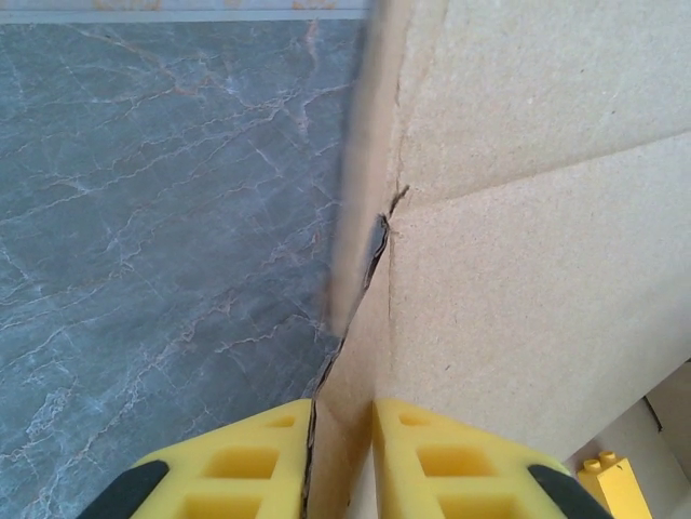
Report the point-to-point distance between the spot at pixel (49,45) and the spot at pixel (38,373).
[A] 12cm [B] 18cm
[B]
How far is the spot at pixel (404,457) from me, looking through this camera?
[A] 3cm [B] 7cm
[B]
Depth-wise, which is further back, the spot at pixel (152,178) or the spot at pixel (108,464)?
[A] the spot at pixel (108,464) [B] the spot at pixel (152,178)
[B]
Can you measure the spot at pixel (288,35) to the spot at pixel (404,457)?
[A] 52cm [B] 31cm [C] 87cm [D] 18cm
[B]
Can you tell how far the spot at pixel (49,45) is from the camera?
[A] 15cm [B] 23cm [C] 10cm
[B]
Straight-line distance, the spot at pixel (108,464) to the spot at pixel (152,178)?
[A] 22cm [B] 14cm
[B]
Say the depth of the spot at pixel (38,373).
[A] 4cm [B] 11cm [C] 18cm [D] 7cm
[C]
